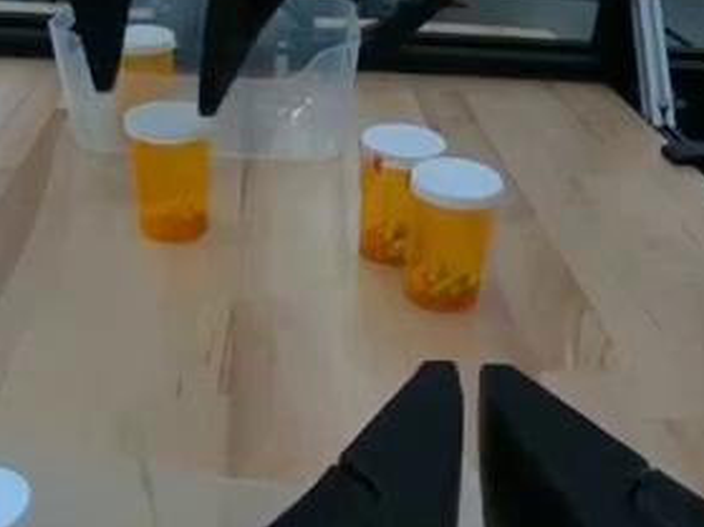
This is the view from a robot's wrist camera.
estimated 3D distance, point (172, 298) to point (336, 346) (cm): 8.9
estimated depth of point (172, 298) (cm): 41.6
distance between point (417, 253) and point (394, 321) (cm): 3.6
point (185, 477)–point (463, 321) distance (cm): 16.4
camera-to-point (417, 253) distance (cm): 41.2
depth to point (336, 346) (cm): 39.0
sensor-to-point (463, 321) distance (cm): 41.2
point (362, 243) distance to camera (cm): 46.4
